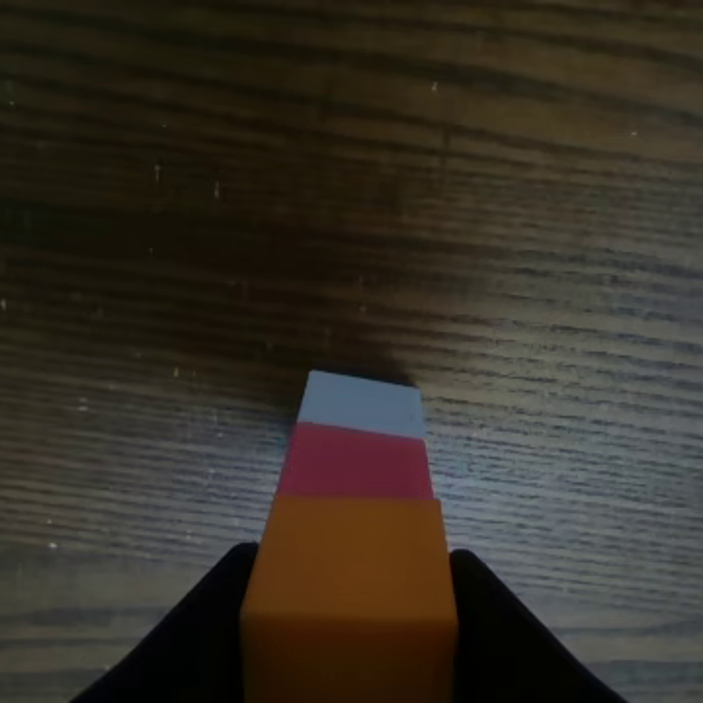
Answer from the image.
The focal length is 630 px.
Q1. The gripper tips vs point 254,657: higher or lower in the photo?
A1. In the photo, the gripper tips appear higher than point 254,657.

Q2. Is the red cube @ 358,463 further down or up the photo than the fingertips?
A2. The red cube @ 358,463 is further up in the photo.

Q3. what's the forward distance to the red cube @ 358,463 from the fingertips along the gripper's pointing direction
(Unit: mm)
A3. Around 22 millimeters to go.

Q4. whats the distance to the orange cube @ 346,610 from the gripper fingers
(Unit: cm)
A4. That's about 2.0 centimeters.

